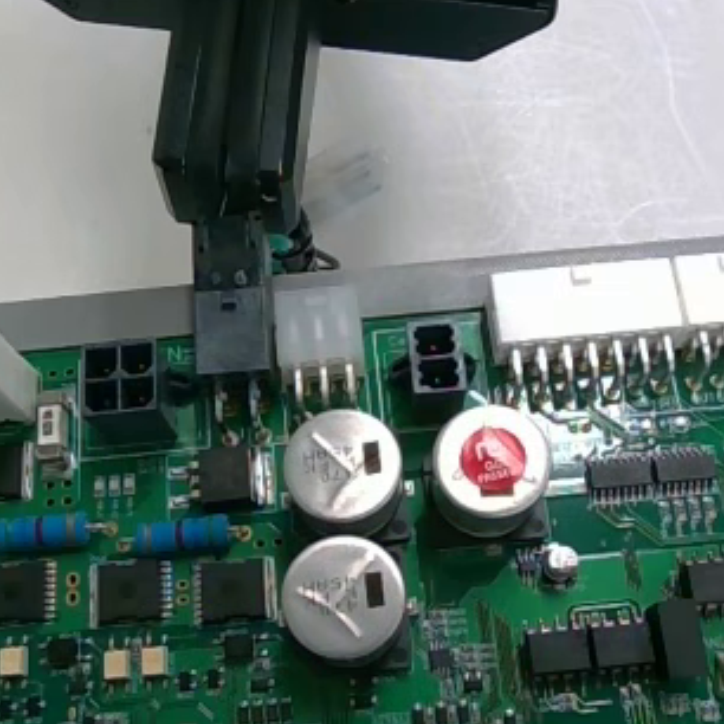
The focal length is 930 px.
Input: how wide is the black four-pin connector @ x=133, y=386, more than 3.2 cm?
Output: No
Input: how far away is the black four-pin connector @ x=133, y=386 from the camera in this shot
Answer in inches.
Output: I'd estimate 5.8 in.
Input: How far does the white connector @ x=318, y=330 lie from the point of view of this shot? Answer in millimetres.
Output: Looks like 153 mm.
